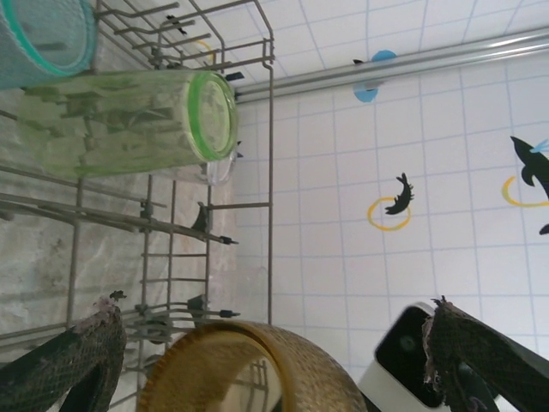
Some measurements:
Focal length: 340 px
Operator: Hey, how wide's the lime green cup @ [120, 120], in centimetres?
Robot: 6.9 cm
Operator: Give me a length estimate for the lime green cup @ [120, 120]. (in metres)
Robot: 0.161 m
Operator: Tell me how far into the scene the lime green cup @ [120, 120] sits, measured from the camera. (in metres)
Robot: 0.219 m
